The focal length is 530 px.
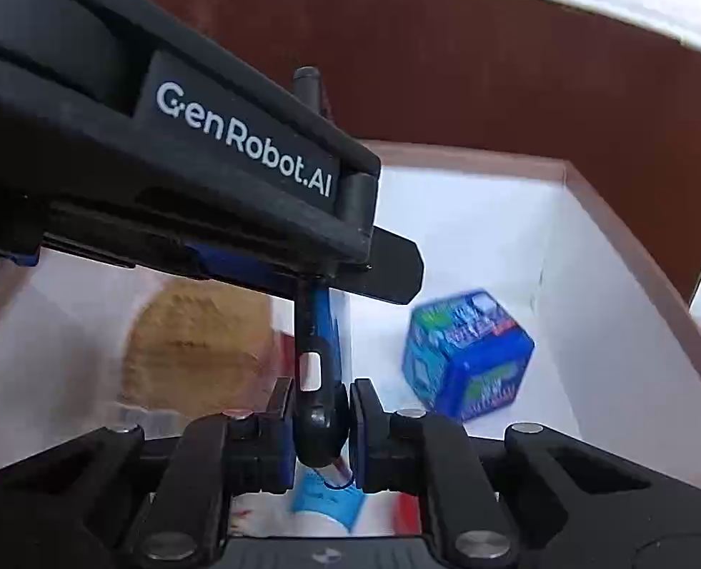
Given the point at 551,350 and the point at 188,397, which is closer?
the point at 188,397

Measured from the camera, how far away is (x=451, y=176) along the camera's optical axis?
339 millimetres

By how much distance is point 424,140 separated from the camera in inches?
13.24

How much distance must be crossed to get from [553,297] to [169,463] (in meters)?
0.333

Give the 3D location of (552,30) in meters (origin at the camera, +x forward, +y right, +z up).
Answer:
(0.298, 0.131, 0.162)

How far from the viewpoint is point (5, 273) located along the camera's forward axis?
0.192 metres

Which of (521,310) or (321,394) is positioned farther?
(521,310)

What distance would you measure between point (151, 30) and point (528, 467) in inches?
3.22

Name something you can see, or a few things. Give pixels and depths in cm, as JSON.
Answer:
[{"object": "blue hexagonal box", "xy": [466, 353], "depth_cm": 27.8}]

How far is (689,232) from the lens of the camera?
1.215 feet

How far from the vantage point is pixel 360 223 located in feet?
0.284

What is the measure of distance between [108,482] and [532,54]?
333 mm

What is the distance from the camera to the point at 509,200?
0.348 metres

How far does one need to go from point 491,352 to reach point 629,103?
0.204 m

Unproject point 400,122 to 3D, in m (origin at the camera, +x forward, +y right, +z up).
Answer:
(0.330, 0.033, 0.104)

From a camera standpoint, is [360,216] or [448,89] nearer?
[360,216]

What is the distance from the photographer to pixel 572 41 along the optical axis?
301mm

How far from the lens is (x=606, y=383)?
0.275 metres
